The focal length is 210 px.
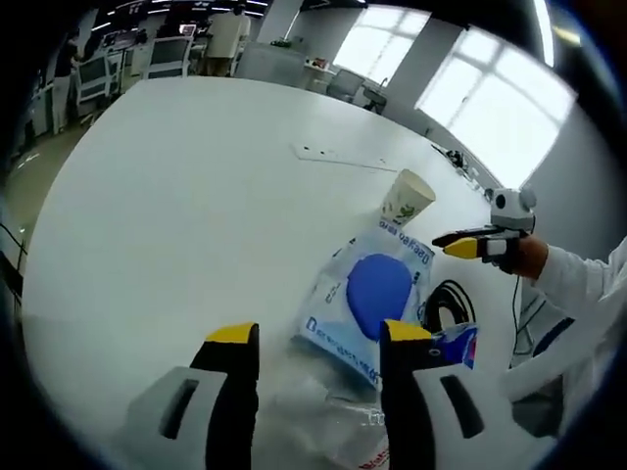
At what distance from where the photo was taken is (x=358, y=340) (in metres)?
0.164

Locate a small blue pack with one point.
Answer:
[457,343]

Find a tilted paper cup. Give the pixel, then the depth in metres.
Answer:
(407, 199), 0.267 metres

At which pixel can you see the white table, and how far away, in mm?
[176, 197], 190 mm

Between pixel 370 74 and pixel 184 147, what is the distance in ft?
12.334

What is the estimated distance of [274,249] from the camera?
206 mm

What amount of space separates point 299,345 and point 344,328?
0.136ft

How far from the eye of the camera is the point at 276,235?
0.218 m

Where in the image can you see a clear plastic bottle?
(328, 417)

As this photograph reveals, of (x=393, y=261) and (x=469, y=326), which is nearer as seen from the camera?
(x=469, y=326)

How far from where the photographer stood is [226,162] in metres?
0.260

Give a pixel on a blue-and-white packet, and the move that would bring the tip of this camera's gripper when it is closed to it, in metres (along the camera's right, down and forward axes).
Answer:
[377, 293], offset (0.062, 0.012, 0.077)

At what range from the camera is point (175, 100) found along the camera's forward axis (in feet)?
1.081

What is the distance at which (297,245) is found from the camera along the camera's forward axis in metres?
0.221

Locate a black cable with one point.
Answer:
(450,299)

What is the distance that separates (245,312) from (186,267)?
0.066 meters

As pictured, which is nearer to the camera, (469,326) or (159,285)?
(159,285)

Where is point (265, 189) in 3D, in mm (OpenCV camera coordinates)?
(-70, -56, 256)

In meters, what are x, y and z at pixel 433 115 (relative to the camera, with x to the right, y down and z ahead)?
(1.486, -1.551, 2.093)

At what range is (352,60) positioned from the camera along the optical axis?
2922 millimetres

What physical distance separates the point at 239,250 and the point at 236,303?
5.4 centimetres

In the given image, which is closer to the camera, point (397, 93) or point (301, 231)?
point (301, 231)

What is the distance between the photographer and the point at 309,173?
318 mm
